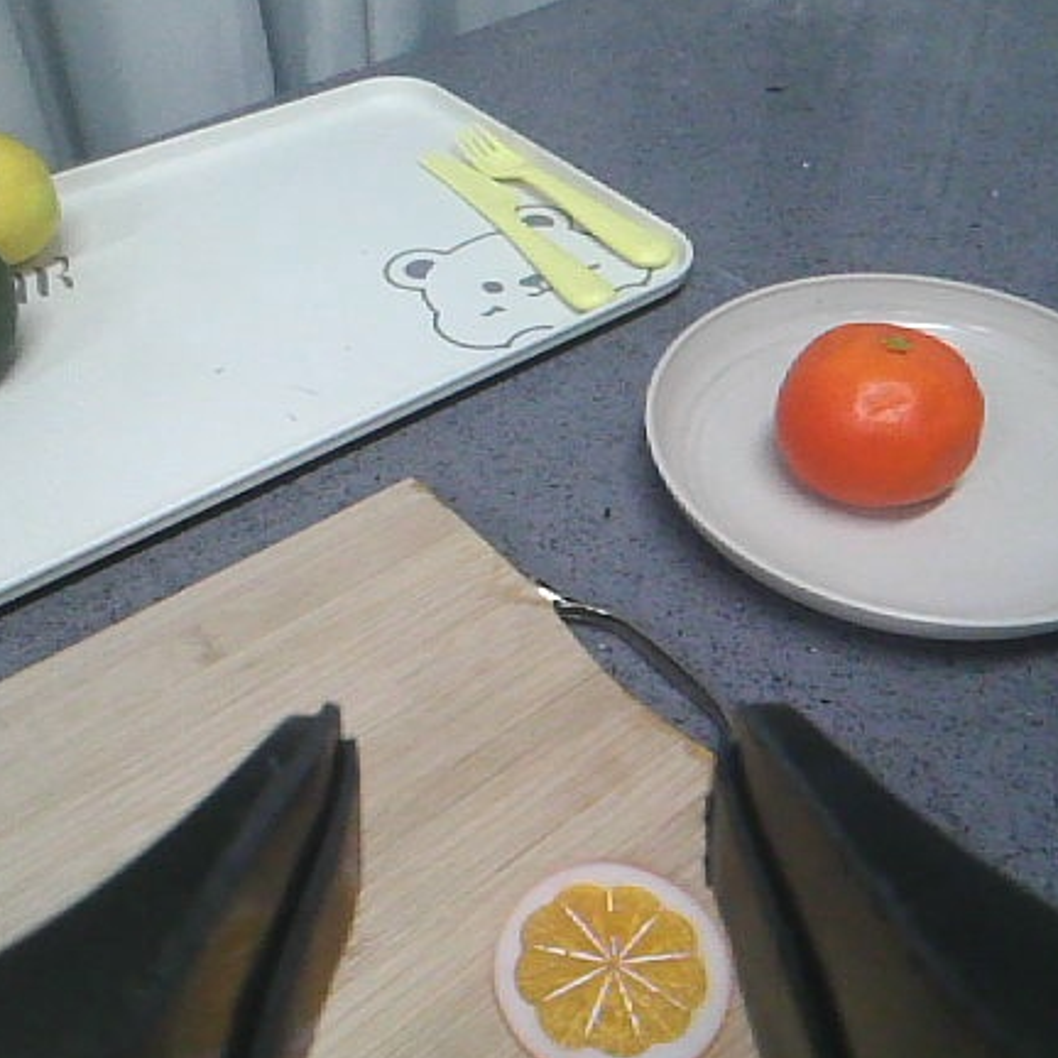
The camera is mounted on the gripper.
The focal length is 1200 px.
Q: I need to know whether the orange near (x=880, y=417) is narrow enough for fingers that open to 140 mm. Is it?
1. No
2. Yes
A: 2.
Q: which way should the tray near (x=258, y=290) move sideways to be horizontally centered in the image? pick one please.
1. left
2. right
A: 2.
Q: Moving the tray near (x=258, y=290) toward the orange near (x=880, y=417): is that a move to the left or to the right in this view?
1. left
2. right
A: 2.
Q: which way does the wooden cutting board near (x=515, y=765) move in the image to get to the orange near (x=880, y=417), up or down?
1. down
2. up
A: 2.
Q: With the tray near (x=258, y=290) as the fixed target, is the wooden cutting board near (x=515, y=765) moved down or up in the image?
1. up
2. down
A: 1.
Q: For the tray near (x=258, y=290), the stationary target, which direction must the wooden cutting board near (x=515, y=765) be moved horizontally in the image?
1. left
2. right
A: 1.
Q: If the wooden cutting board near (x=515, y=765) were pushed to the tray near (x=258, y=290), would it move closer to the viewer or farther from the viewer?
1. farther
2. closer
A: 1.
